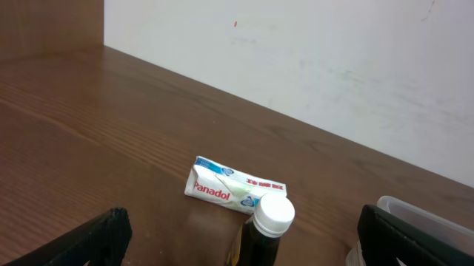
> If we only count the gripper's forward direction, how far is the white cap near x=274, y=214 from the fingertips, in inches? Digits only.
2.6
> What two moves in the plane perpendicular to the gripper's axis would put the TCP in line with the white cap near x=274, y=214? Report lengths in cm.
2.8 right, 6.4 down
